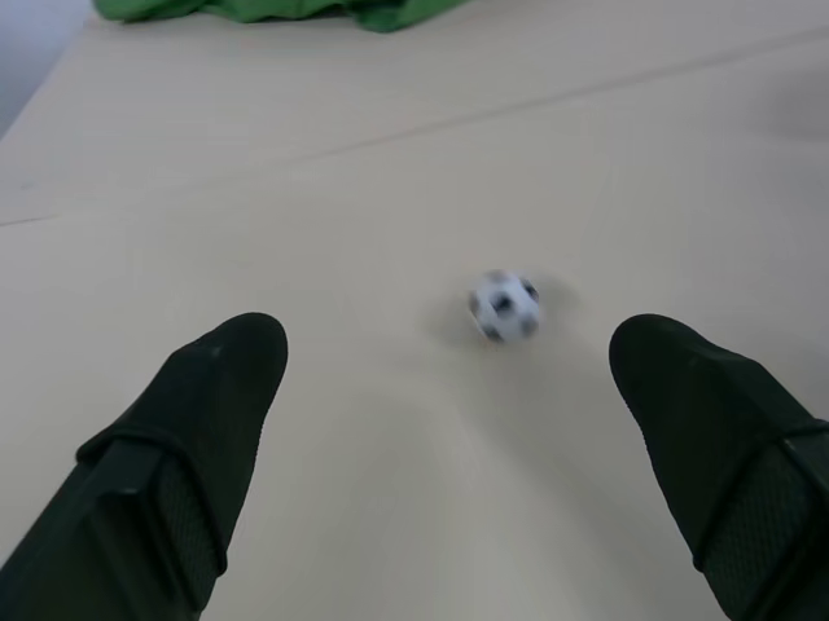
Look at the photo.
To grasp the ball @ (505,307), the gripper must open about 2.3 cm.
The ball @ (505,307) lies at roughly 17.1 cm from the camera.
